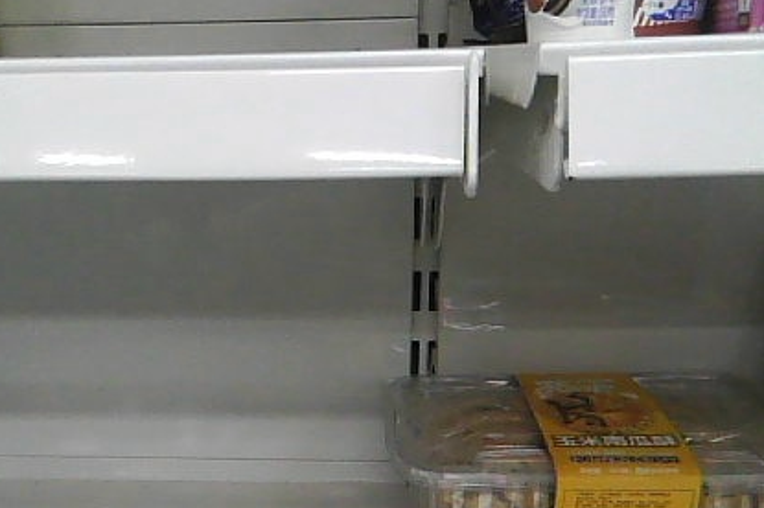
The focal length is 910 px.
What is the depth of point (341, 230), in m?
0.606
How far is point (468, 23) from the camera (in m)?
0.533
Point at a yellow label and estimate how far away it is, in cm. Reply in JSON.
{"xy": [591, 484], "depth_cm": 47.1}
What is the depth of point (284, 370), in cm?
64.1
